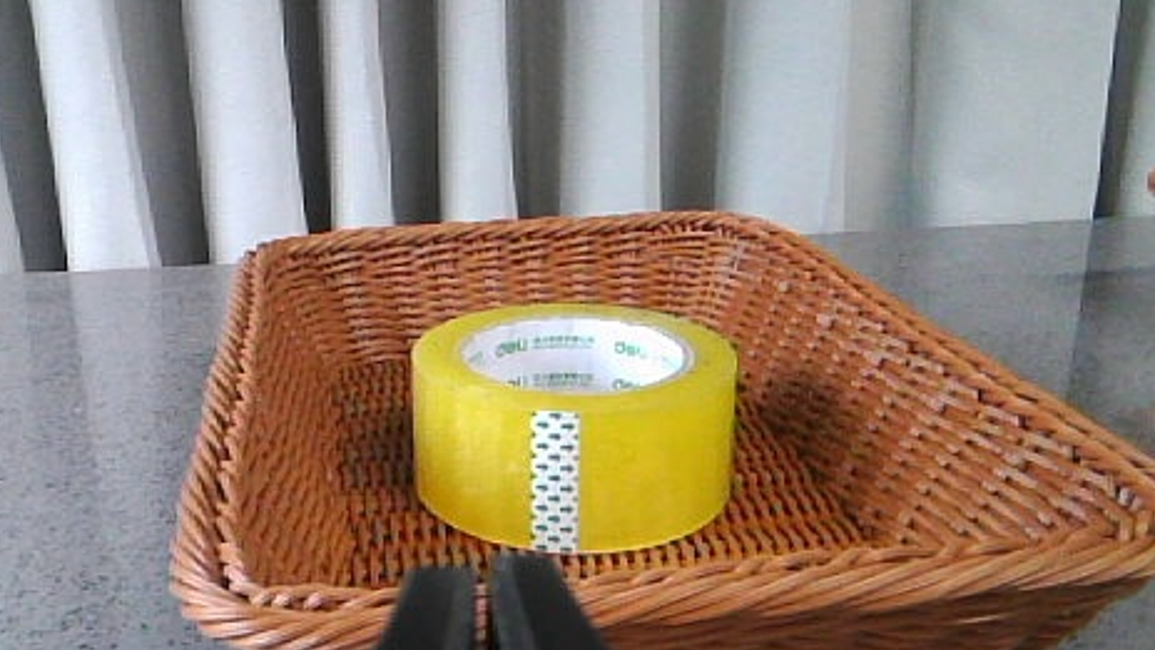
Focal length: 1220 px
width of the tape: 104 millimetres.
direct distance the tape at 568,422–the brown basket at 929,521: 114 millimetres.
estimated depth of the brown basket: 371 millimetres.
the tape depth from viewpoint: 364 millimetres.
